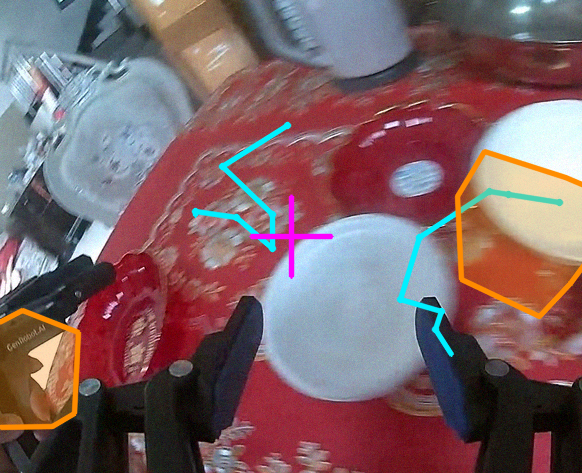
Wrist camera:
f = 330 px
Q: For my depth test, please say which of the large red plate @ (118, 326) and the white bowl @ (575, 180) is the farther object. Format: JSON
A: {"estimate": "large red plate"}
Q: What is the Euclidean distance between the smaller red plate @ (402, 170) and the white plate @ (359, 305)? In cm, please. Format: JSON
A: {"estimate_cm": 14}
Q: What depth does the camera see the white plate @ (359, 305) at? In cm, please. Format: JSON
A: {"estimate_cm": 25}
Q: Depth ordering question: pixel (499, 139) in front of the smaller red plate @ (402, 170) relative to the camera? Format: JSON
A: {"estimate": true}
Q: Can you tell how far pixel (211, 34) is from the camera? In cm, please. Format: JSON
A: {"estimate_cm": 102}
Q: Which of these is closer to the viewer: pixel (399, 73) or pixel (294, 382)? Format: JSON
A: {"estimate": "pixel (294, 382)"}
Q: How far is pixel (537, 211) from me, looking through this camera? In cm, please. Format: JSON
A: {"estimate_cm": 20}
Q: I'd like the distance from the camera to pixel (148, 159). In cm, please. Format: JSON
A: {"estimate_cm": 89}
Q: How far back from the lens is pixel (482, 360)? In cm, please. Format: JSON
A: {"estimate_cm": 7}
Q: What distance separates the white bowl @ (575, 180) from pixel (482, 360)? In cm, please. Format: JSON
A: {"estimate_cm": 22}
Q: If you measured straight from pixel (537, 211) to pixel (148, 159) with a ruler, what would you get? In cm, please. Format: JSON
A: {"estimate_cm": 94}
